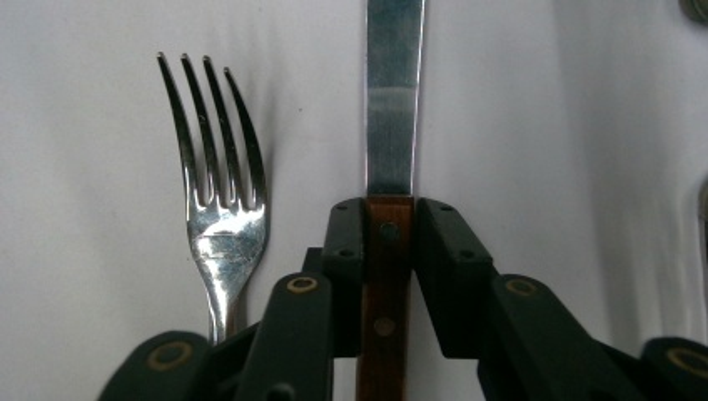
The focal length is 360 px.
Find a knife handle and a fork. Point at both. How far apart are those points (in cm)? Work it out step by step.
Knife handle: at (389, 209), depth ≈ 8.4 cm
Fork: at (227, 213), depth ≈ 10.6 cm
Offset across the image ≈ 4.5 cm
Depth offset = 10.6 − 8.4 = 2.2 cm
Total distance = √(offset across the image² + depth offset²) = √(4.5² + 2.2²) = 5.0 cm
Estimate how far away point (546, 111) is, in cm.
10.0
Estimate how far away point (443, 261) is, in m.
0.073
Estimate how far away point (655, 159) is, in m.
0.102
